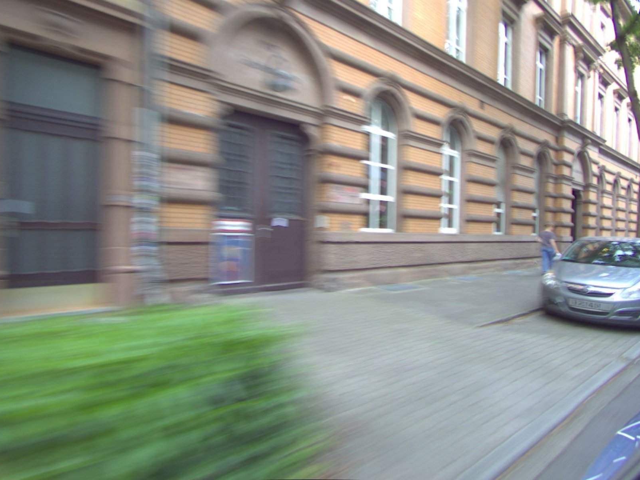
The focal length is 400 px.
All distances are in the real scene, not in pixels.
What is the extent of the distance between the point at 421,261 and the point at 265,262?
14.8 feet

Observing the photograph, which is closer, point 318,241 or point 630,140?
point 318,241

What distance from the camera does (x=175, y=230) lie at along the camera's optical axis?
235 inches

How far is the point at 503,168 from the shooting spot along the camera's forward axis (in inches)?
522

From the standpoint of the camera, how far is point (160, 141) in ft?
19.2

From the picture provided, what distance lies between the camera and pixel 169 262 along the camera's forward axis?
19.6 ft

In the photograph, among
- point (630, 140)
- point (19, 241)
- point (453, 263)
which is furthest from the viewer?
point (630, 140)

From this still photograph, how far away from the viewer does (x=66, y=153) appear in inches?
207

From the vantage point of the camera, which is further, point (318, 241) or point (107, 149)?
point (318, 241)

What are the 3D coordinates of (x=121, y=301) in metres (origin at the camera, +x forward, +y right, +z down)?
(5.47, -2.76, 0.82)

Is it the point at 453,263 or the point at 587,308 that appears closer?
the point at 587,308

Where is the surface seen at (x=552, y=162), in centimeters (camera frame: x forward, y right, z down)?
(1626, 939, -304)

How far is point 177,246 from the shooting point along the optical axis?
6.03 m

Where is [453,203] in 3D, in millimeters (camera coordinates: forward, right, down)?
(12043, 4001, -1052)

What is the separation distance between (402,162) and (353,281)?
334 centimetres

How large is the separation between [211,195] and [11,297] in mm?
2917

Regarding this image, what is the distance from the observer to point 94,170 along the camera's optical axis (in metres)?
5.50

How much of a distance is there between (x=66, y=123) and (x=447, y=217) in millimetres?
9933

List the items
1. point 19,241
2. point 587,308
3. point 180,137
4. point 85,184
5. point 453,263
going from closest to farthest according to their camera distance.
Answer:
point 19,241 → point 85,184 → point 180,137 → point 587,308 → point 453,263

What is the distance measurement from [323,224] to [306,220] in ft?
1.36

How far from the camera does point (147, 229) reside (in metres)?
5.68

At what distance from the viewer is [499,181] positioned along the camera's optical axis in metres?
13.0

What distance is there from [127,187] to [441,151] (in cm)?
815
